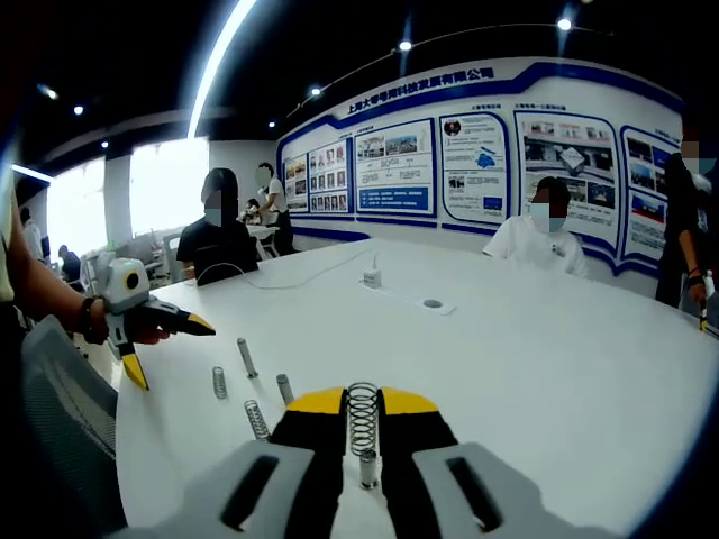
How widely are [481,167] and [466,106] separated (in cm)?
65.1

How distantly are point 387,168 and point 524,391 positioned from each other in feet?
8.926

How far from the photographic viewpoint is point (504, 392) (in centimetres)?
22.7

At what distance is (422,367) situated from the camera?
0.964 ft

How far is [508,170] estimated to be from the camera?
1599 millimetres

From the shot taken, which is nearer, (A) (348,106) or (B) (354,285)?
(B) (354,285)

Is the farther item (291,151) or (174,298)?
(291,151)

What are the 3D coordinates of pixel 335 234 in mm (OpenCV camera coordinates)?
(-435, -670, 3593)

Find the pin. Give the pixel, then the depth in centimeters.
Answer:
[367,467], 12.2 centimeters

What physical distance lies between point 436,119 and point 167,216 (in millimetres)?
4591

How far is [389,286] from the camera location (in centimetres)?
58.7

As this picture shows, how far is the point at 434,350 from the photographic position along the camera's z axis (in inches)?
12.95

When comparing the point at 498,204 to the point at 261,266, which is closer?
the point at 261,266

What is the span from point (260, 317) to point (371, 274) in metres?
0.275

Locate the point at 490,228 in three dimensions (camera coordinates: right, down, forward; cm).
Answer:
(115.1, -44.5, 189.8)

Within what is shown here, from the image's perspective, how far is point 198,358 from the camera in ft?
0.964

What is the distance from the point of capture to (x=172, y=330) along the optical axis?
0.261 meters

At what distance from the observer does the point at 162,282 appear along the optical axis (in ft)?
9.602
